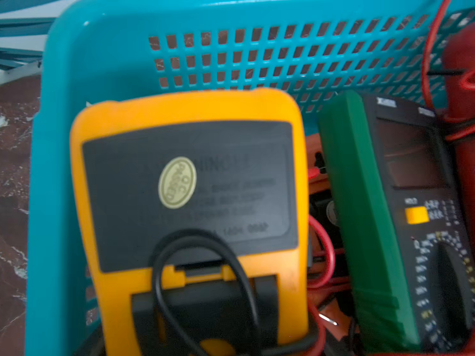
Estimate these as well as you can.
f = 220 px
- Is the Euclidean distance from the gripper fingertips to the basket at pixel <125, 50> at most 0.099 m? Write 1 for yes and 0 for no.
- 0
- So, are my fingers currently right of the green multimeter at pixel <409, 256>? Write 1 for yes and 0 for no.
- 0
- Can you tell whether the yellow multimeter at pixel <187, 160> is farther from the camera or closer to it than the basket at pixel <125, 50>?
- Closer
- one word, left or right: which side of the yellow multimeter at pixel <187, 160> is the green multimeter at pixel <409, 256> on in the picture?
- Right
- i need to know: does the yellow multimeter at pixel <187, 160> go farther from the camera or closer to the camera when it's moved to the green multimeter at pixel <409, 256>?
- Farther
